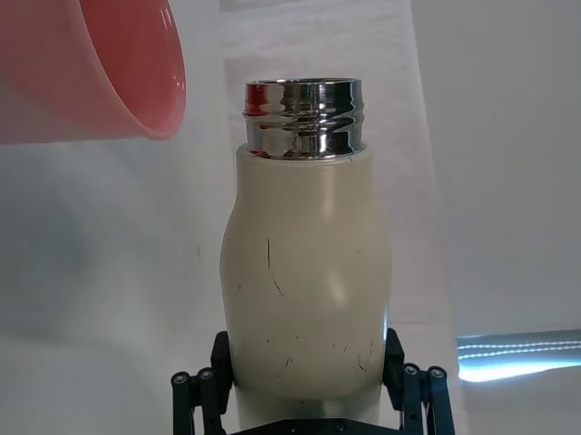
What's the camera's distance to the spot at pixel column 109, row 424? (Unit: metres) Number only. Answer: 0.201
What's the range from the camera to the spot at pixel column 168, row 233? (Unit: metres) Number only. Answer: 0.309
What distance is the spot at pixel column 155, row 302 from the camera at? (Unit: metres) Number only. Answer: 0.271
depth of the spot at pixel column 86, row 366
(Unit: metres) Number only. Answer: 0.189
